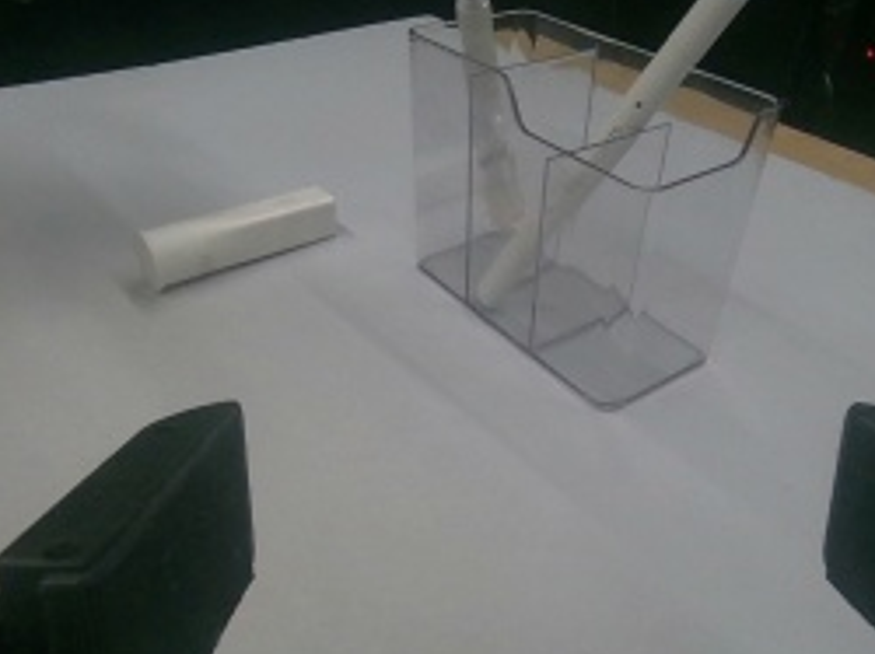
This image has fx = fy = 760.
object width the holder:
0.126 meters.
